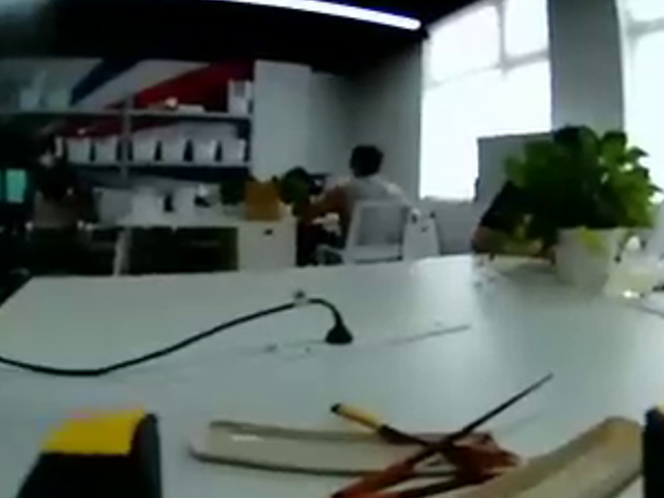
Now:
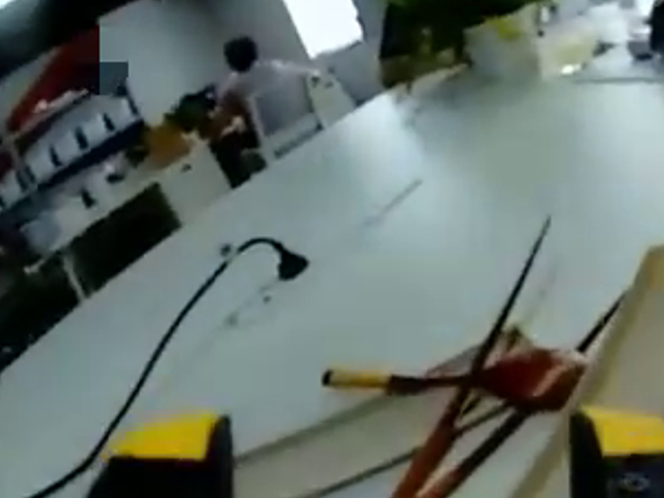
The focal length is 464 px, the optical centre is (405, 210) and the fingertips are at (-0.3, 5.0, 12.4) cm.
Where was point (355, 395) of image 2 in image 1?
[352, 425]
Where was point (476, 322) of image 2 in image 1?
[457, 420]
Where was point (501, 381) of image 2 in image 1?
[465, 457]
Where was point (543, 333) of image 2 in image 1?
[507, 444]
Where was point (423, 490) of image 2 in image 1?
[371, 495]
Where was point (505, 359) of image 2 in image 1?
[474, 447]
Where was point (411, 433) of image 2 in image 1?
[379, 461]
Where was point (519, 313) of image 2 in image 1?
[493, 425]
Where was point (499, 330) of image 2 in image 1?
[472, 429]
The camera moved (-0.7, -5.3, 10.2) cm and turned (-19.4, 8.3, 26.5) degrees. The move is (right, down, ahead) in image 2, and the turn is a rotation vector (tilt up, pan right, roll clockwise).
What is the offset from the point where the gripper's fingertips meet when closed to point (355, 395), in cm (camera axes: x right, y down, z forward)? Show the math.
Same point in image 1: (352, 425)
Lens distortion: too large to triangulate
Depth by eye ≈ 30.0 cm
Right of the camera ≈ -3.5 cm
Down from the camera ≈ 12.7 cm
Offset = (right, down, depth) − fingertips = (-3.5, 12.7, 30.0) − (-0.3, 5.0, 12.4) = (-3.2, 7.7, 17.6) cm
Would the fingertips close on that exact spot? no
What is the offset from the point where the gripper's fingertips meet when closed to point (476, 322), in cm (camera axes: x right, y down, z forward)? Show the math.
Same point in image 1: (457, 420)
Lens distortion: too large to triangulate
Depth by eye ≈ 31.8 cm
Right of the camera ≈ 5.0 cm
Down from the camera ≈ 7.9 cm
Offset = (right, down, depth) − fingertips = (5.0, 7.9, 31.8) − (-0.3, 5.0, 12.4) = (5.3, 2.9, 19.4) cm
Would the fingertips close on that exact spot? no
